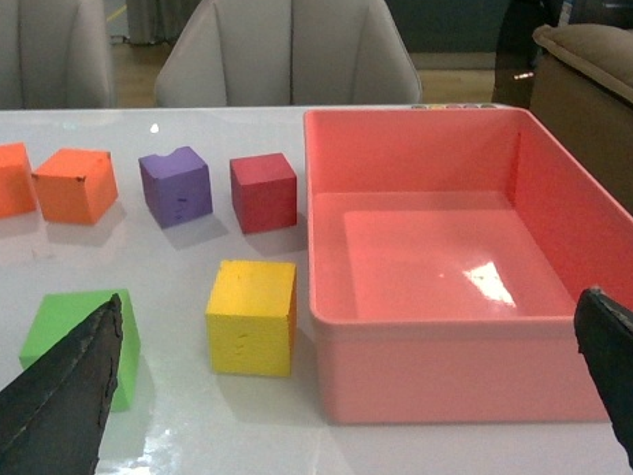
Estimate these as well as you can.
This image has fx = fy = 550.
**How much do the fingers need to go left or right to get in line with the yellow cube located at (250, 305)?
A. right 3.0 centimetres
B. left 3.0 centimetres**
B

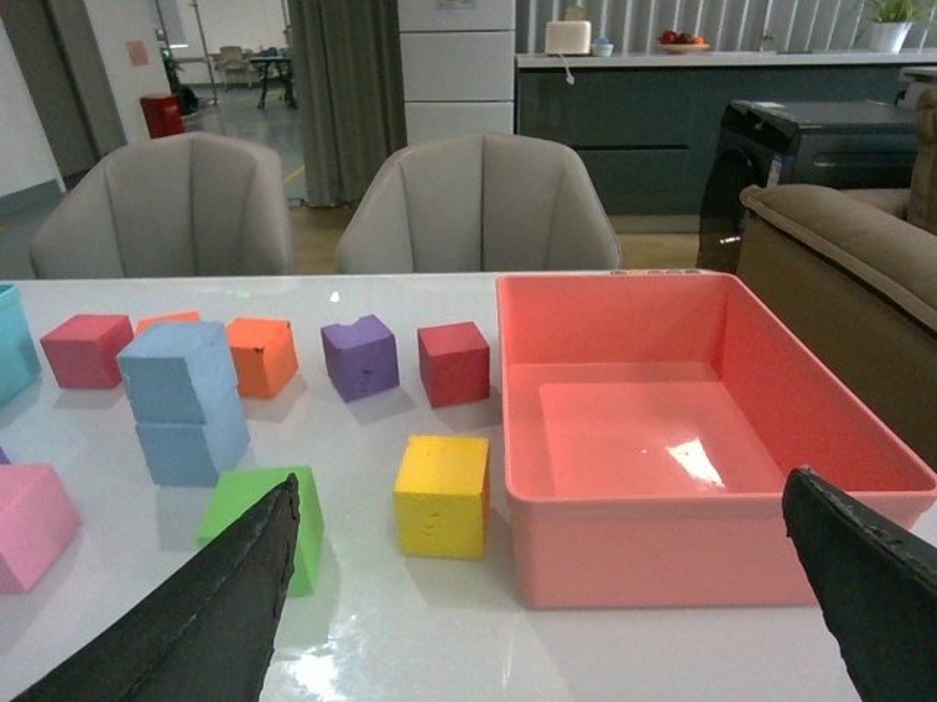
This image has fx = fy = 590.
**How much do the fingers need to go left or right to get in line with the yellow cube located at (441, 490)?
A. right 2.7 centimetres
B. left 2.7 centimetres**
B

